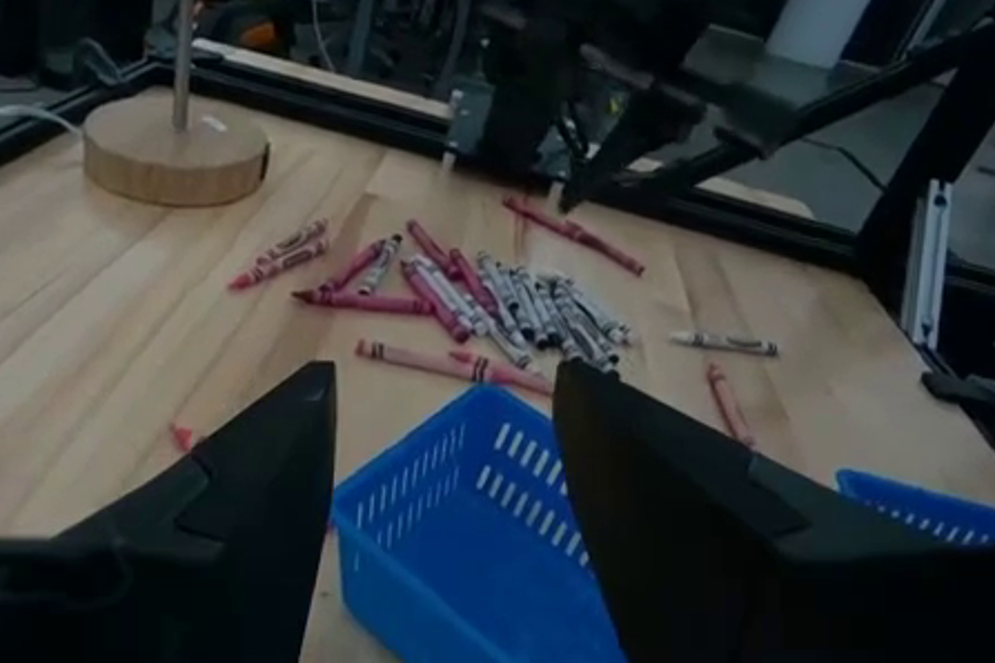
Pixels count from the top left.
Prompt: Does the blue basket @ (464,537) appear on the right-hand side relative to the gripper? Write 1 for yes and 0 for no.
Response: 1

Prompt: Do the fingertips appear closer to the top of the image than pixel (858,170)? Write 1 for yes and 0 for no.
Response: 0.

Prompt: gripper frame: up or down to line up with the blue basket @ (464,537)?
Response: Down.

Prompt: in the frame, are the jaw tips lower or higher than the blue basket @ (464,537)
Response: Higher.

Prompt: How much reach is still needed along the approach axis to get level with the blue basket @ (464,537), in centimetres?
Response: Approximately 16.7 centimetres.

